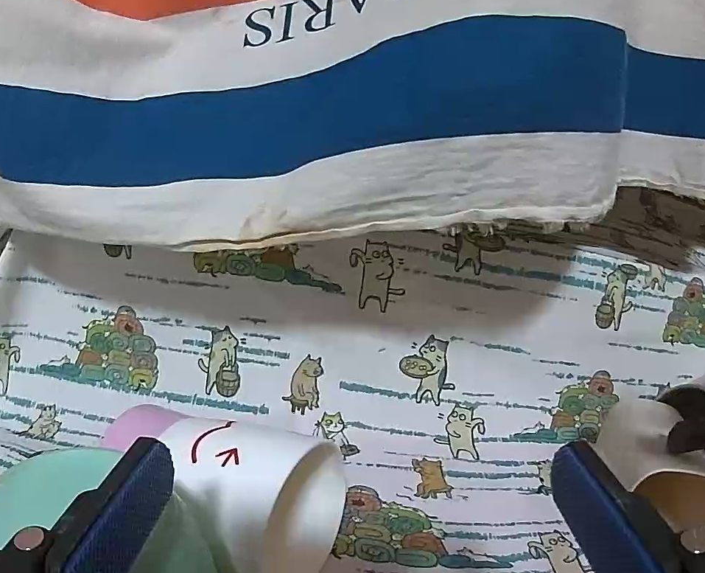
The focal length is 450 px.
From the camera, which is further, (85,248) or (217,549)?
(85,248)

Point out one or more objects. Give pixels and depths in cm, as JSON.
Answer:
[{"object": "white cup", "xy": [273, 505], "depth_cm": 14.6}, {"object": "pink cup", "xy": [141, 420], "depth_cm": 19.5}, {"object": "striped towel", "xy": [332, 63], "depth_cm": 24.0}]

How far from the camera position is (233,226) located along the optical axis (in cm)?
24.4

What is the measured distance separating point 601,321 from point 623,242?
110 millimetres

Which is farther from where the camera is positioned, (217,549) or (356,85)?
(356,85)

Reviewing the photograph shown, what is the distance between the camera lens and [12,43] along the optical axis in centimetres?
20.6

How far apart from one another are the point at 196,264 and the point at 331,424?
0.503ft

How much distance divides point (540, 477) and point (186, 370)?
0.272m

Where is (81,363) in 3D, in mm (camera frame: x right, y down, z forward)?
(-221, 60, 318)

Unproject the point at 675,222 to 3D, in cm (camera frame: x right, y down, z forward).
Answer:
(40.3, -8.6, 46.0)

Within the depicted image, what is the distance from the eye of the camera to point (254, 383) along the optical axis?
0.329 m

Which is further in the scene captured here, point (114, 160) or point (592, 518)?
point (114, 160)

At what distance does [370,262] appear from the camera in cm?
32.2

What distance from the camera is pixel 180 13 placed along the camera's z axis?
0.866ft

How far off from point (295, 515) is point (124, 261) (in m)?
0.228

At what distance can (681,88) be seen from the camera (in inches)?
9.66

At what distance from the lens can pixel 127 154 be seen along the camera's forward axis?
0.818 feet

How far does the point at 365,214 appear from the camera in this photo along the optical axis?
0.227m
